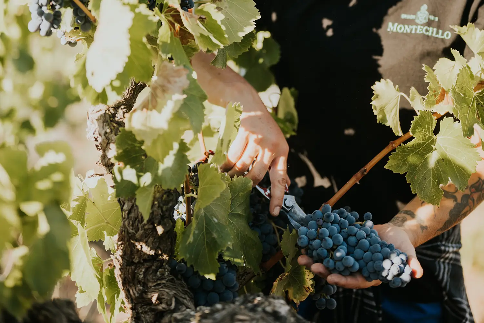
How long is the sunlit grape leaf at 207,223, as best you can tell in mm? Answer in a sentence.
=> From one end to the other, the sunlit grape leaf at 207,223 is roughly 141 mm.
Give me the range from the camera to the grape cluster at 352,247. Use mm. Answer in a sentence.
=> The range from the camera to the grape cluster at 352,247 is 883 mm.
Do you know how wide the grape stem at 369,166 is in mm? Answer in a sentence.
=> A gripper closing on the grape stem at 369,166 needs an opening of about 10 mm.
